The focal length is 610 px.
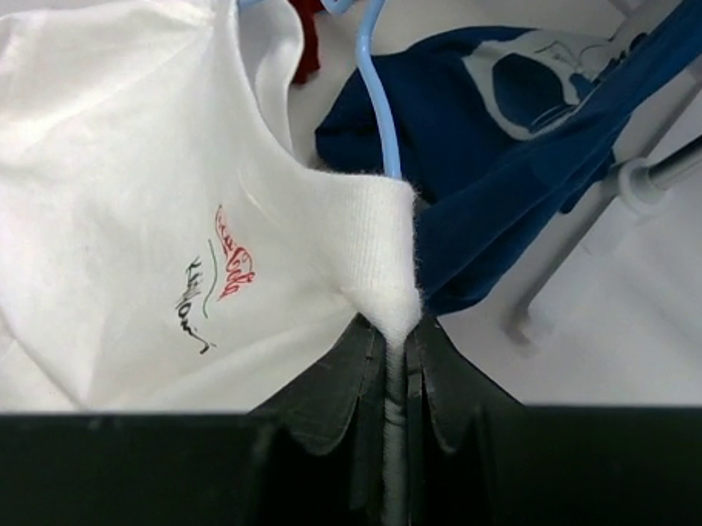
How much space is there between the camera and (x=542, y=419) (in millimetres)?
37

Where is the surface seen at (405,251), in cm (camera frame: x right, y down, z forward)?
(1.2, -0.3, 13.1)

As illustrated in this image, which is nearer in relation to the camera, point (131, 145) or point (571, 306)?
point (131, 145)

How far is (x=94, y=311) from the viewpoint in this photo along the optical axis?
0.358 meters

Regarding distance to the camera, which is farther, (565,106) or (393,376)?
(565,106)

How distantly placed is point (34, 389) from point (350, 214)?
0.978 ft

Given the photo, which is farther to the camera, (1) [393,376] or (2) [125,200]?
(2) [125,200]

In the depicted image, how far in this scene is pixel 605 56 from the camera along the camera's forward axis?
531mm

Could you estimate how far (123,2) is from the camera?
0.344 m

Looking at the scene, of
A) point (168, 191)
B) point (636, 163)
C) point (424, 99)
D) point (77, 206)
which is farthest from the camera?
point (636, 163)

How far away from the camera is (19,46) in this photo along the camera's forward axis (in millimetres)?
345

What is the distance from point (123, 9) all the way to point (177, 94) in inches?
2.37

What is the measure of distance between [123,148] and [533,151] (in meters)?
0.231

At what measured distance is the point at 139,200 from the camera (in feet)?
1.137

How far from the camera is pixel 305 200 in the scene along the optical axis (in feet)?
0.521

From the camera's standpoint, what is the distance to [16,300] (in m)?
0.359

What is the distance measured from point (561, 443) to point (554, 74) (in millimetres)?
517

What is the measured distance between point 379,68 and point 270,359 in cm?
35.9

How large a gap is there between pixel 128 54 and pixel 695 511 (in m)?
0.380

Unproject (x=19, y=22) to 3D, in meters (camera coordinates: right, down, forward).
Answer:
(-0.182, -0.133, 0.337)

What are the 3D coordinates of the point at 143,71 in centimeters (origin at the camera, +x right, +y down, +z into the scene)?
(-12.0, -11.2, 35.6)

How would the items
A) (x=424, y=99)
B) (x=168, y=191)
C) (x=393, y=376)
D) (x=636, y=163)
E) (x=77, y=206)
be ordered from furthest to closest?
(x=636, y=163), (x=424, y=99), (x=77, y=206), (x=168, y=191), (x=393, y=376)

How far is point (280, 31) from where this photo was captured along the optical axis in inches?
10.55
